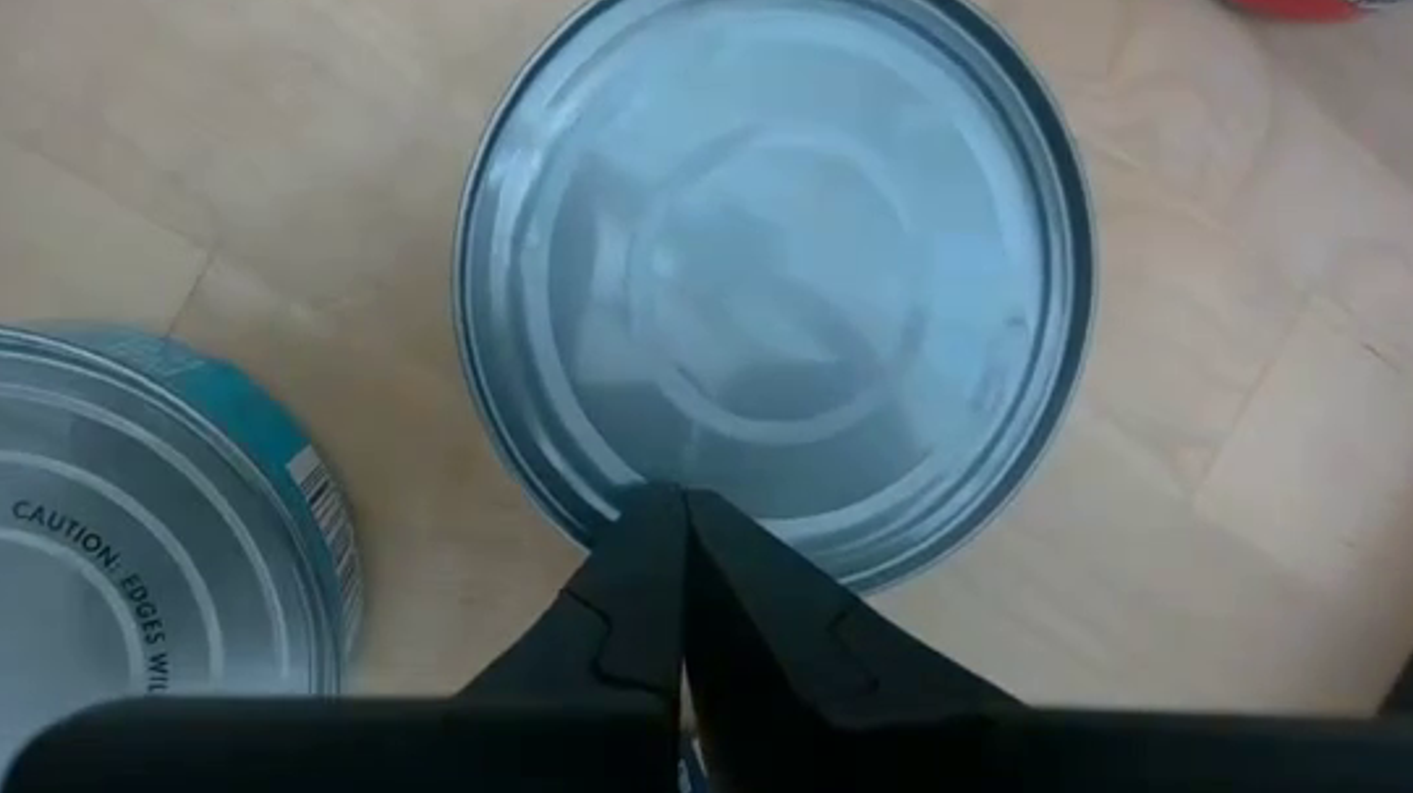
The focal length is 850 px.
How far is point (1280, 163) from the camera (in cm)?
15.6
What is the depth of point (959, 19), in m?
0.120
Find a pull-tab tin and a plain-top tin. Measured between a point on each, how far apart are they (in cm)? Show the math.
Pull-tab tin: pixel (17, 550), depth ~ 10.0 cm
Plain-top tin: pixel (775, 252), depth ~ 12.4 cm
Difference in the image plane ~ 10.2 cm
Depth difference = 12.4 - 10.0 = 2.4 cm
Total distance = sqrt(difference in the image plane**2 + depth difference**2) = sqrt(10.2**2 + 2.4**2) = 10.5 cm
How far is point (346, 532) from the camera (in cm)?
13.0
